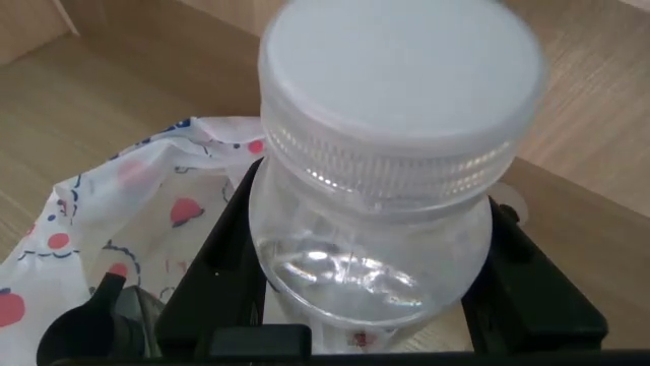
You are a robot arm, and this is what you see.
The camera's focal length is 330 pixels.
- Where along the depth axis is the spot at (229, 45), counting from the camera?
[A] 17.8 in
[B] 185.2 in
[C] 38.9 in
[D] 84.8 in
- A
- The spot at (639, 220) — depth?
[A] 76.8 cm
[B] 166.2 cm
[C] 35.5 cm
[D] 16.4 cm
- C
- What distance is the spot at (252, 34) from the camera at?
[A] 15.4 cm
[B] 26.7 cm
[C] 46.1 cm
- C
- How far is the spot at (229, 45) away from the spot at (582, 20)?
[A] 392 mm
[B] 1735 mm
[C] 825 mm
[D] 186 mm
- A
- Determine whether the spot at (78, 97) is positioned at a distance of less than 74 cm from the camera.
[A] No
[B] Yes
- B
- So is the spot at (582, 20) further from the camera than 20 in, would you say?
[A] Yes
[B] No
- B
